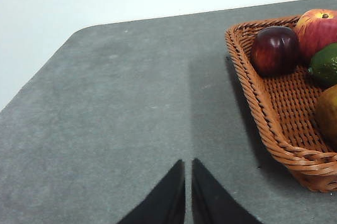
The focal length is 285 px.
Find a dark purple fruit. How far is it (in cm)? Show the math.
Location: (274, 51)
Endpoints: (250, 55), (298, 47)
Size in the image = √((298 - 250)² + (55 - 47)²) = 49 px
Actual size ≈ 6.0 cm
Depth = focal length · actual size / size in the image = 285 · 6.0 / 49 = 34.9 cm
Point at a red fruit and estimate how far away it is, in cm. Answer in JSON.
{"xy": [324, 31], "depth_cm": 35.2}
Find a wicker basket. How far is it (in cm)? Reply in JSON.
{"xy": [279, 136], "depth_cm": 21.1}
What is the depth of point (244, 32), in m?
0.423
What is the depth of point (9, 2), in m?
0.683
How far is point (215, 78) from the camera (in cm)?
42.5
